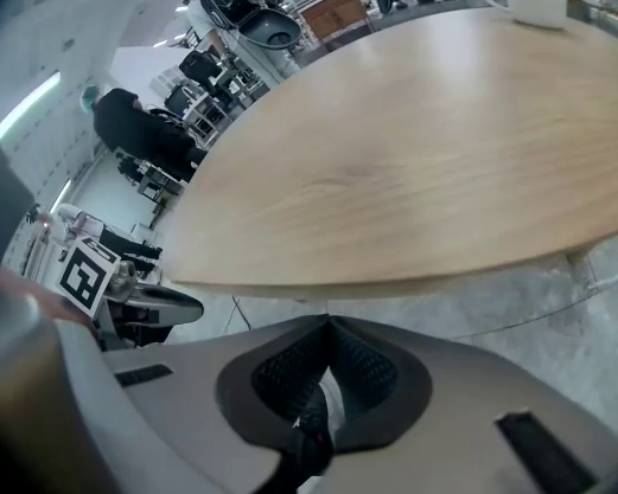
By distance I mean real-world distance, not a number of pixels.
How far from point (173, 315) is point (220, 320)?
88.4 centimetres

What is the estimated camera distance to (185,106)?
7.021ft

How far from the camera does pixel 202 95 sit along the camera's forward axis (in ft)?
6.573

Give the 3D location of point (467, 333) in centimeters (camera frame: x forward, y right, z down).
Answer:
(32.8, 38.5, 23.4)

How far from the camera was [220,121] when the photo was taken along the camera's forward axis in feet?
8.363

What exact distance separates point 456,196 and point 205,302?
4.409 feet

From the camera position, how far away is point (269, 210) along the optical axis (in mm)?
120

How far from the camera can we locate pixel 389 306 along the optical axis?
0.475 meters

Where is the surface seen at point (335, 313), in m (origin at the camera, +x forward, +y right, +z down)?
(0.570, 0.082, 0.220)

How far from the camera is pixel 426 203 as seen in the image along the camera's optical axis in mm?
60

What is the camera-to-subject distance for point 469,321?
335 mm

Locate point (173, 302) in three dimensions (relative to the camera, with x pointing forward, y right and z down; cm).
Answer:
(20.5, -17.6, 7.7)

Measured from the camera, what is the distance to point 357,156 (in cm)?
9.0

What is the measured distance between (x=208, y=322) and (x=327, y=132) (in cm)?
123.2

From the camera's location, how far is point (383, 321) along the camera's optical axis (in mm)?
471
